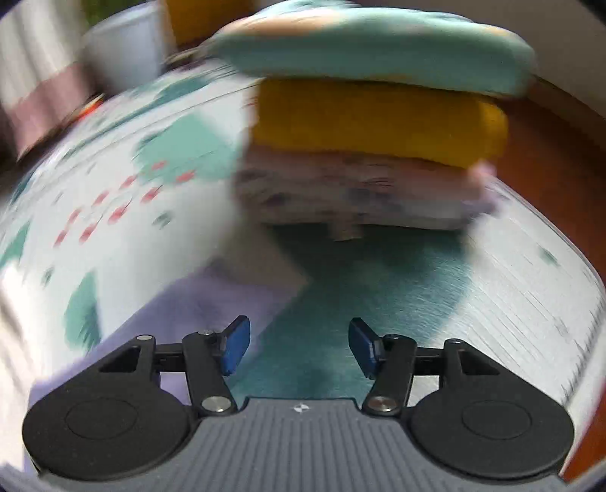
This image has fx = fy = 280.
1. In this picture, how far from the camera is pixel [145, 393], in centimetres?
5.3
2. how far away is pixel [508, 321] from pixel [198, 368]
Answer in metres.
0.198
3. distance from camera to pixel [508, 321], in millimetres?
155
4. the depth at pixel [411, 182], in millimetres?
172
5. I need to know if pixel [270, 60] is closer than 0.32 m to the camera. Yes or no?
Yes
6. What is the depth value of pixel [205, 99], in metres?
0.594
